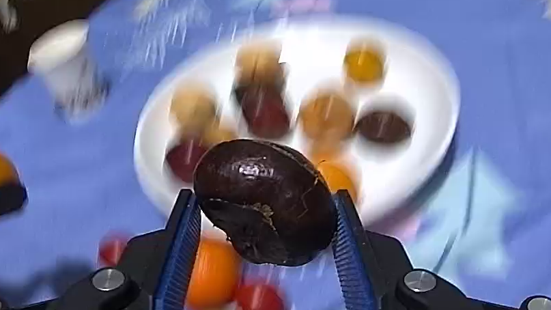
Input: Would you mind estimating how wide the dark brown fruit located at (261,191) is?
Output: approximately 3.9 cm
